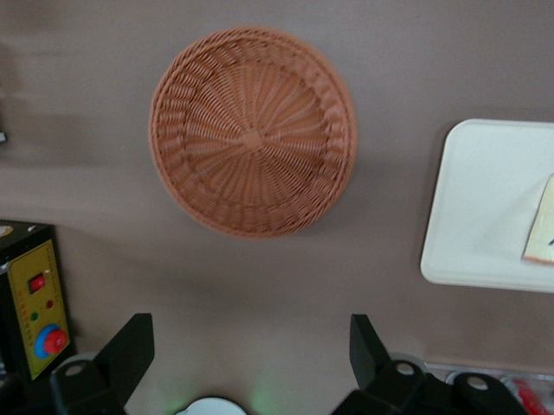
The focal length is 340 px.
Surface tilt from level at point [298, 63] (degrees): 60 degrees
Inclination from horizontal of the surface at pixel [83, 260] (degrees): 0 degrees
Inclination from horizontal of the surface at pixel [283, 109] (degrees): 1 degree
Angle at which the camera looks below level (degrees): 71 degrees
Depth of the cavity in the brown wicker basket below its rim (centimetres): 4.6 cm
